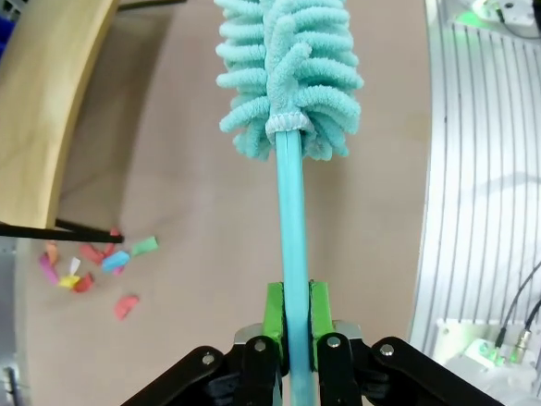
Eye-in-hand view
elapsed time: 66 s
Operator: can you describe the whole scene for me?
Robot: a black gripper with green fingertips is holding a fluffy tool by its long stick above a plain brownish floor. off to the left there's a wooden surface with dark metal legs and a scatter of small colorful pieces near it. on the right is a ridged metallic panel with some cables and small lit devices.
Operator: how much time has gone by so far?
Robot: 66 seconds have gone by so far.
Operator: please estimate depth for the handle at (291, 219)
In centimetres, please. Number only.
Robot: 12.5
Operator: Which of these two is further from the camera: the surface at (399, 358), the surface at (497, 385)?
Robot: surface at (497, 385)
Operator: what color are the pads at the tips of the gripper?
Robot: bright green
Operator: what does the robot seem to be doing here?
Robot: cleaning up with a duster
